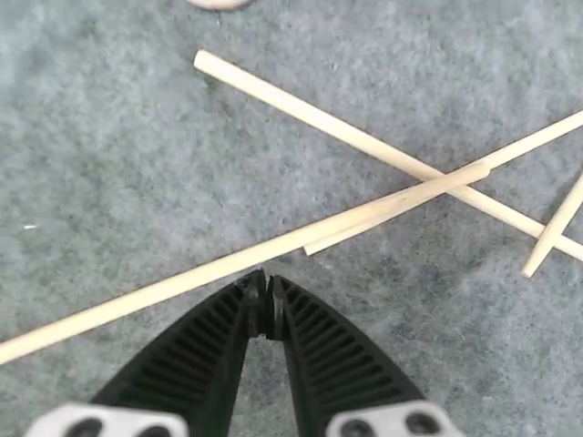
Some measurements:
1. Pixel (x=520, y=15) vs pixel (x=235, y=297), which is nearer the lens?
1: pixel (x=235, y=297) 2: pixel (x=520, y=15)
1
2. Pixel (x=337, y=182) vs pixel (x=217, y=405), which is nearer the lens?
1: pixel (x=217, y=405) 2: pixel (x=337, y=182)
1
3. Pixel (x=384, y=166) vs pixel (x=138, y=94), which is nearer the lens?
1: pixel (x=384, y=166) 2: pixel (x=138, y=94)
2
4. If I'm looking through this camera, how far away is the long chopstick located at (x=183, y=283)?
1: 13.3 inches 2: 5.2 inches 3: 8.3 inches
2
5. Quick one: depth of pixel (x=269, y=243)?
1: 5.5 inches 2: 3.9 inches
1
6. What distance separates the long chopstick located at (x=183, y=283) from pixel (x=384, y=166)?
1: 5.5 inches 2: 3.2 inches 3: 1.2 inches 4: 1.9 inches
2
